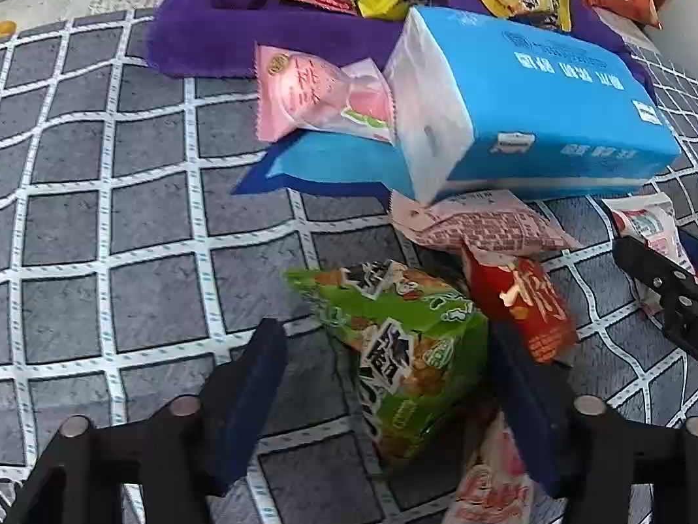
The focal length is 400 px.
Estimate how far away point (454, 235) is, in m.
0.139
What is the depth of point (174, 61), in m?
0.172
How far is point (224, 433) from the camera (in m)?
0.066
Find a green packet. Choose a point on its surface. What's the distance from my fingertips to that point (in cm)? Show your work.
Where the fingertips would meet: pixel (384, 329), depth ≈ 13.1 cm
Green packet: pixel (420, 337), depth ≈ 9.8 cm
Ahead = object depth - fingertip depth = 9.8 - 13.1 = -3.3 cm
Right of the fingertips ≈ 0.9 cm
Down from the fingertips ≈ -0.6 cm
Total distance = √(ahead² + right² + down²) = √((-3.3)² + 0.9² + (-0.6)²) = 3.5 cm
